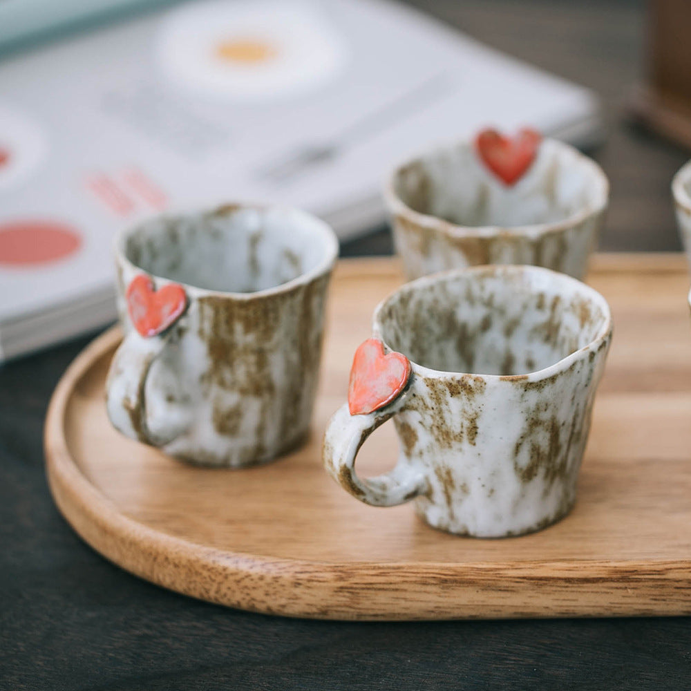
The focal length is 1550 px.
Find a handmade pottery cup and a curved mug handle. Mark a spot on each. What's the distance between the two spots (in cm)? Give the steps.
Handmade pottery cup: pixel (478, 396), depth ≈ 47.3 cm
Curved mug handle: pixel (135, 392), depth ≈ 51.9 cm
Difference across the image ≈ 11.1 cm
Depth difference = 51.9 - 47.3 = 4.6 cm
Total distance = √(difference across the image² + depth difference²) = √(11.1² + 4.6²) = 12.0 cm
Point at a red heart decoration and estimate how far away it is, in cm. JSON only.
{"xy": [376, 377], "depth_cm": 47.9}
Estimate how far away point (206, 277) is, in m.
0.597
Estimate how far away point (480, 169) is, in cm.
64.8
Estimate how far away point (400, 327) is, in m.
0.521
